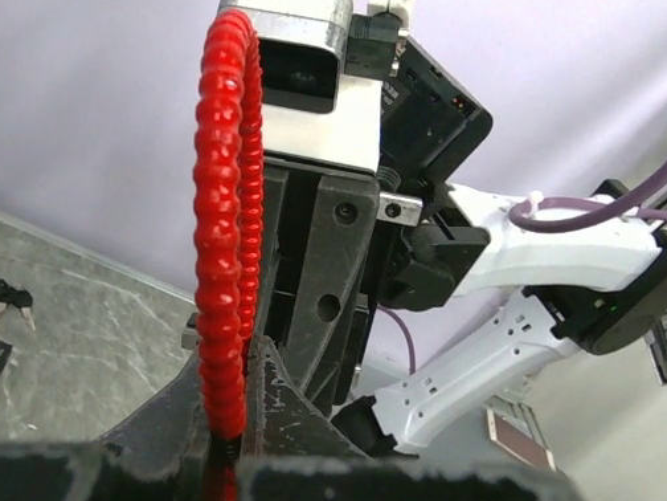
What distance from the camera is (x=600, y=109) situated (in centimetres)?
73.4

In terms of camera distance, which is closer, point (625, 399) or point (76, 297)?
point (76, 297)

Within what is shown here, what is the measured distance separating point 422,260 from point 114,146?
502 mm

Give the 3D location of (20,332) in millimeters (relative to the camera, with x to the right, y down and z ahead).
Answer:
(-334, 86, 572)

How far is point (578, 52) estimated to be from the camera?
68.9cm

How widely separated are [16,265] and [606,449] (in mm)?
1624

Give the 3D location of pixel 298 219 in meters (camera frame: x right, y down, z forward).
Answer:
(-0.013, -0.011, 0.198)

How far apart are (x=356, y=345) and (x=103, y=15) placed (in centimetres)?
53.4

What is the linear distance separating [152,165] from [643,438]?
5.068 feet

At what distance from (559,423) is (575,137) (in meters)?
1.060

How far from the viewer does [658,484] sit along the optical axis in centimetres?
179.1

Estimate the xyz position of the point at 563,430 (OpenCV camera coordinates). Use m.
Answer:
(0.612, 0.485, 1.594)

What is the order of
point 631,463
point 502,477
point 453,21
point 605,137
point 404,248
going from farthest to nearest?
1. point 631,463
2. point 605,137
3. point 453,21
4. point 404,248
5. point 502,477

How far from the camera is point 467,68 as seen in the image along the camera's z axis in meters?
0.683

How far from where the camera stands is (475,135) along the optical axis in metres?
0.296

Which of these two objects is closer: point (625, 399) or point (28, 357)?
point (28, 357)

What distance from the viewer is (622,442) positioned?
5.388 feet

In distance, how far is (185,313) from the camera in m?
0.751

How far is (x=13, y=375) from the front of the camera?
530 millimetres

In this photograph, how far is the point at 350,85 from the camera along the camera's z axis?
20.8 cm

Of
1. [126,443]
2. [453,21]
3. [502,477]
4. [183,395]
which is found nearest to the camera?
[502,477]

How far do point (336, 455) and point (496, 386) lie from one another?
518 mm

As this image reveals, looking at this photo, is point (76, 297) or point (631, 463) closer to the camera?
point (76, 297)
